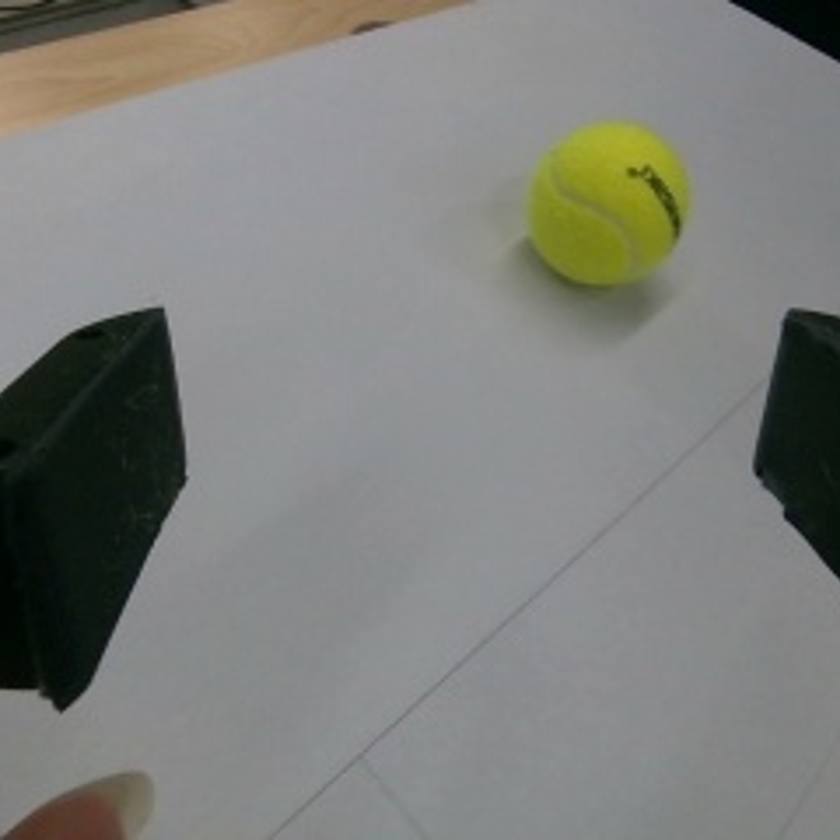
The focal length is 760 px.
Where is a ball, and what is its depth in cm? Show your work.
Pixel: (610, 197)
Opposite edges: (526, 203), (687, 203)
Size in the image = 687 - 526 = 161 px
Physical size: about 6.3 cm
Distance = focal length * physical size / size in the image = 760 * 6.3 / 161 = 29.7 cm
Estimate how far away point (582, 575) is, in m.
0.246
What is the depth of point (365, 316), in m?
0.302
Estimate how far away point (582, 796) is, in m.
0.204
